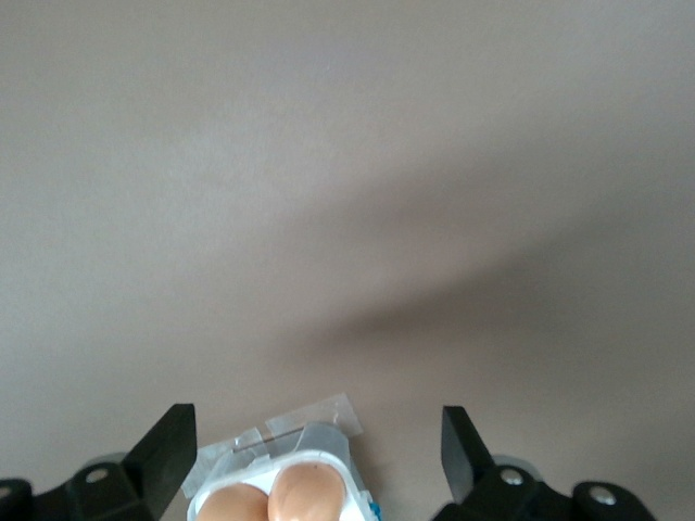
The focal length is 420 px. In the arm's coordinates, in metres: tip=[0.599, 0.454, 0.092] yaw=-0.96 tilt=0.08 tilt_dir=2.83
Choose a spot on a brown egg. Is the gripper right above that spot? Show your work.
Brown egg: pixel (307, 493)
Going straight down, the gripper lands at: (340, 336)
Gap right in the image ≈ -0.014 m
Gap up in the image ≈ -0.073 m
Image right, in the arm's axes = (cos(yaw), sin(yaw)) = (cos(-0.96), sin(-0.96)) = (0.574, -0.819)
Image up, in the arm's axes = (-sin(yaw), cos(yaw)) = (0.819, 0.574)
Move = gap right × image right + gap up × image up = -0.014 × (0.574, -0.819) + (-0.073) × (0.819, 0.574) = (-0.068, -0.030) m
Goal = tip + move = (0.599, 0.454) + (-0.068, -0.030) = (0.531, 0.424) m
Distance to move = √((-0.068)² + (-0.030)²) = 0.074 m
Lined up (within 0.02 m)? 0.074 ≥ 0.02, so no
